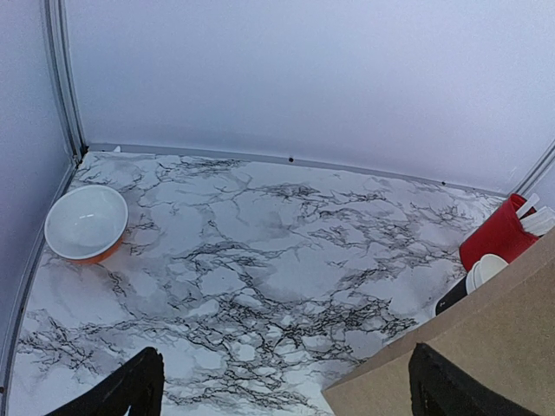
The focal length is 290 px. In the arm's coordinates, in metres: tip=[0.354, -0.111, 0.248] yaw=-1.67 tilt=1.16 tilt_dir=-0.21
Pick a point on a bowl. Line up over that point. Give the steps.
Bowl: pixel (85, 224)
Where the gripper would land: (233, 403)
Offset right in the picture ≈ -0.228 m
Offset up in the picture ≈ 0.192 m
Picture right, in the arm's axes = (cos(yaw), sin(yaw)) = (cos(-1.67), sin(-1.67)) = (-0.099, -0.995)
Picture up, in the arm's axes = (-sin(yaw), cos(yaw)) = (0.995, -0.099)
Move = offset right * picture right + offset up * picture up = -0.228 * (-0.099, -0.995) + 0.192 * (0.995, -0.099) = (0.214, 0.208) m
Goal = tip + move = (0.354, -0.111) + (0.214, 0.208) = (0.568, 0.097) m
Distance to move = sqrt(0.214^2 + 0.208^2) = 0.298 m
Already lined up (within 0.02 m)? 0.298 >= 0.02, so no
